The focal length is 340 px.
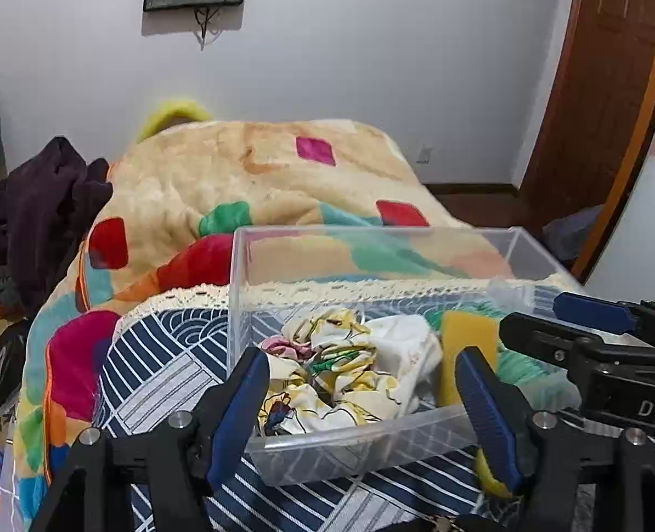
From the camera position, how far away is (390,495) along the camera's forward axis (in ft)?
0.520

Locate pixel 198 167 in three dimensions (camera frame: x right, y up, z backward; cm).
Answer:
(-25.0, 18.7, -59.4)

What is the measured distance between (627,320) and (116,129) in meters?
1.591

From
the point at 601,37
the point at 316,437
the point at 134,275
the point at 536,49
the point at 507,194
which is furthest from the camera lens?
the point at 507,194

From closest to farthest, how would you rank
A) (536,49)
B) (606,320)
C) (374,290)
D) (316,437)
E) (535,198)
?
(316,437) < (606,320) < (374,290) < (536,49) < (535,198)

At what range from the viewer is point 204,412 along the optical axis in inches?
3.15

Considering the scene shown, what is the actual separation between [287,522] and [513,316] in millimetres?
161

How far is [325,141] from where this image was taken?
72.1cm

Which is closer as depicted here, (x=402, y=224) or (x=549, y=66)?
(x=402, y=224)

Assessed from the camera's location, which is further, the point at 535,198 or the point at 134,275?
the point at 535,198

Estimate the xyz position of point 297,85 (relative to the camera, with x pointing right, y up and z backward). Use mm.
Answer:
(-146, 779, -1317)

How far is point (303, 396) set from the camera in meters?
0.152

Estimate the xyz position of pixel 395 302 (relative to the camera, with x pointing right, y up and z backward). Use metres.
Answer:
(0.060, -0.033, -0.297)

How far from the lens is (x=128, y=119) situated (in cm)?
114.1

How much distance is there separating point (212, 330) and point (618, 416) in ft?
0.842

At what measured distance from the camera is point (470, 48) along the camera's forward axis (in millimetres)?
1395

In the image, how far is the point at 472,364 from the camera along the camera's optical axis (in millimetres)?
97

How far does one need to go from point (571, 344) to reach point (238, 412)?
0.128 meters

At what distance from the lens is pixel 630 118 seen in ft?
3.689

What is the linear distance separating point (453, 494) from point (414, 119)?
1.738 m

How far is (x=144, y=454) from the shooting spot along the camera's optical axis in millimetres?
67

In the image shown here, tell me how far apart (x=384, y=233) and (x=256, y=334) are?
0.126m

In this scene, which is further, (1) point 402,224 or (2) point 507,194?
(2) point 507,194
